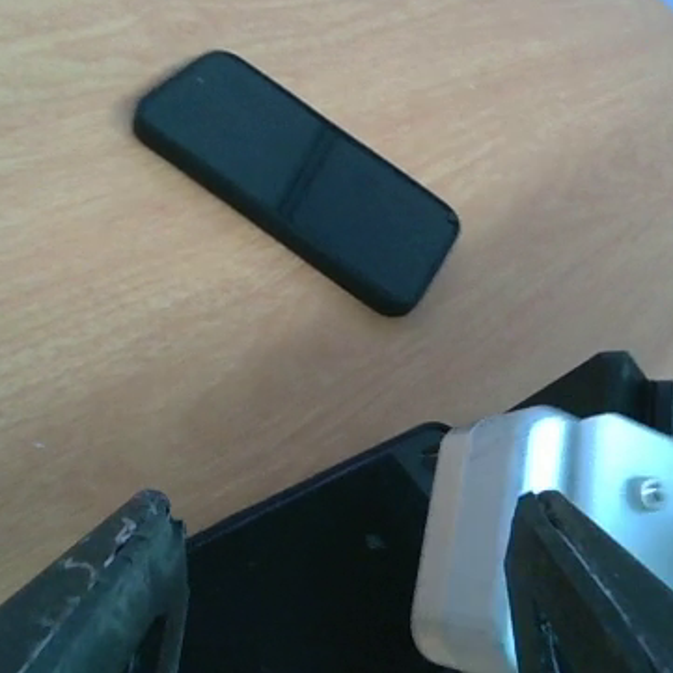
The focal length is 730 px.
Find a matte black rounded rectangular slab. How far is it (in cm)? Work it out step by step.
Location: (295, 204)
Opposite edges: (164, 80), (435, 275)
Size in the image = sqrt((435 - 164)**2 + (275 - 80)**2) = 334 px
True size ~ 15.3 cm
Distance = focal length * true size / size in the image = 730 * 15.3 / 334 = 33.4 cm
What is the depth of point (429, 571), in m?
0.125
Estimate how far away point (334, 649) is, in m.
0.231
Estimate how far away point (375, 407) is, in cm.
29.3
